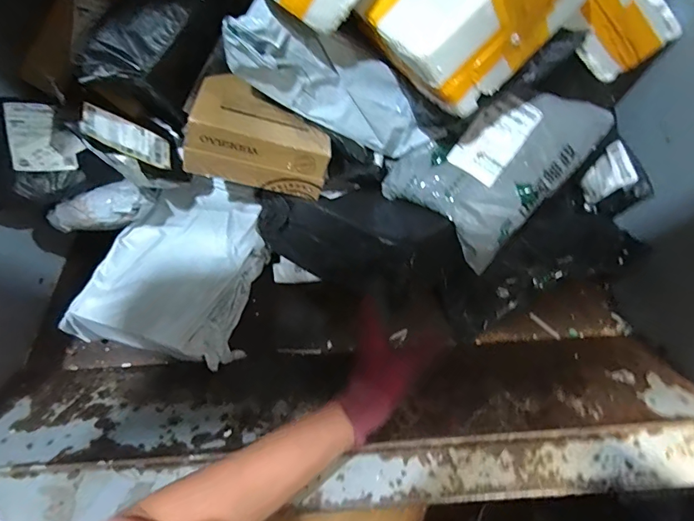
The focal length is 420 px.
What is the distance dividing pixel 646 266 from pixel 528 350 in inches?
9.91

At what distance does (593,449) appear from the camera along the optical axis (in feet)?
1.67

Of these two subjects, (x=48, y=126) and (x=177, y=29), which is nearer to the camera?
(x=177, y=29)

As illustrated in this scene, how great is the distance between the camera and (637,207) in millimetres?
684

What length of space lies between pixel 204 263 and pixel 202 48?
0.32m

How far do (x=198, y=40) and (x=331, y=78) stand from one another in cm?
20.6

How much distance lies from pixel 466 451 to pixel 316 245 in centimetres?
35.3

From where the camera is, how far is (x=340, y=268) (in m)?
0.64

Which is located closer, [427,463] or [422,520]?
[427,463]

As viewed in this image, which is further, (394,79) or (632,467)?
(394,79)

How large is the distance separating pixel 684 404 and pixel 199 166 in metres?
0.72

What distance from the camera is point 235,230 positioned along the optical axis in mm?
695

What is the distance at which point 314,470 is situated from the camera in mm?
402

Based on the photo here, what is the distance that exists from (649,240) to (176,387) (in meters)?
0.76

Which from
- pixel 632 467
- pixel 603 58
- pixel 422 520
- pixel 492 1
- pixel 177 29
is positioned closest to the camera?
pixel 492 1

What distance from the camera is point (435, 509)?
115.7 centimetres

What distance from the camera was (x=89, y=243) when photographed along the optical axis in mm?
834

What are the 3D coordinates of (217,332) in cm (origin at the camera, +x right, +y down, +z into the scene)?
(-20.1, 11.2, 66.0)

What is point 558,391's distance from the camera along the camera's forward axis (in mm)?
581

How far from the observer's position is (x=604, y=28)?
0.58m

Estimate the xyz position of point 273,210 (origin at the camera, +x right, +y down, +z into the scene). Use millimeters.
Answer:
(-119, -81, 685)

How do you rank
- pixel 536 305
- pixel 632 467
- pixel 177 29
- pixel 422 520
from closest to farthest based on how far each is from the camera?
pixel 632 467, pixel 177 29, pixel 536 305, pixel 422 520

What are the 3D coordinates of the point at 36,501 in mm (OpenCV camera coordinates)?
(-348, 269, 475)
